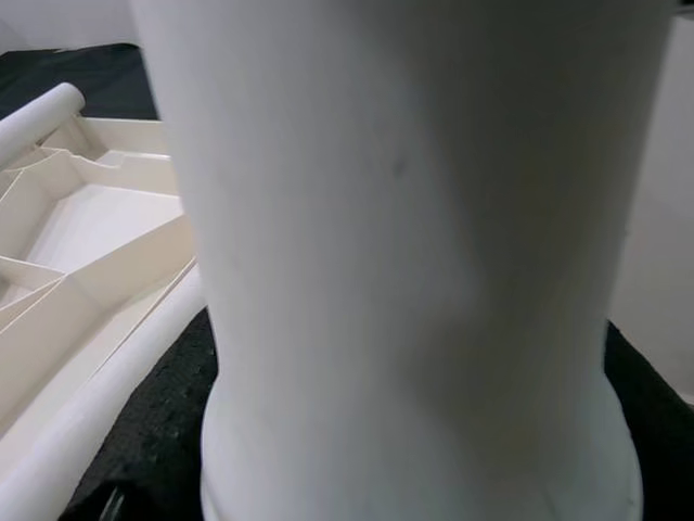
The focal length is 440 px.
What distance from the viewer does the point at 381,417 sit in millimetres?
61

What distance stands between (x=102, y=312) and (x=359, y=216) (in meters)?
0.229

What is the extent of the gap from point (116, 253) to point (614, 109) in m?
0.241

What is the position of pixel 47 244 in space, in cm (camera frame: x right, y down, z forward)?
(-21.1, -1.2, 30.7)

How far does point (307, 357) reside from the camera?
6.3 centimetres

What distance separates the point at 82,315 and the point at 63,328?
0.011m

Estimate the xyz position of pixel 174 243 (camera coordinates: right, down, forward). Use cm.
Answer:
(-9.9, -1.0, 24.9)

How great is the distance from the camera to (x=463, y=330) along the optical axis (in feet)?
0.198

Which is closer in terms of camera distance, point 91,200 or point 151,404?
point 151,404

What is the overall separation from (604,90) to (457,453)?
0.055 metres

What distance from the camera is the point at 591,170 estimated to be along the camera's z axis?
0.066 metres

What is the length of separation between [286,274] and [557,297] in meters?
0.040

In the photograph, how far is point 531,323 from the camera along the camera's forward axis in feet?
0.213

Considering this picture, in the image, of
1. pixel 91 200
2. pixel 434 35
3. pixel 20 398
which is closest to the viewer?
pixel 434 35

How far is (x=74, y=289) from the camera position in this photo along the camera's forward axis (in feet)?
0.765

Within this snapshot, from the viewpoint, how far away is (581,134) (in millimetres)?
61

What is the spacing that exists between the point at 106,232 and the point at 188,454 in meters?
0.283

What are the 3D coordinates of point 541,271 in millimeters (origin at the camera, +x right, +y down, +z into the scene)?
(27, 1, 63)

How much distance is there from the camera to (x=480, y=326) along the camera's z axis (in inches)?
2.41

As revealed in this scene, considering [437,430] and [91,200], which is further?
[91,200]

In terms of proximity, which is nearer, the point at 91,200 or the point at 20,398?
the point at 20,398

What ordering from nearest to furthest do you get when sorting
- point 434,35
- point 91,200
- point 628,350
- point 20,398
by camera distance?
point 434,35, point 628,350, point 20,398, point 91,200

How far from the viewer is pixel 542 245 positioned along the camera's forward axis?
0.062 m
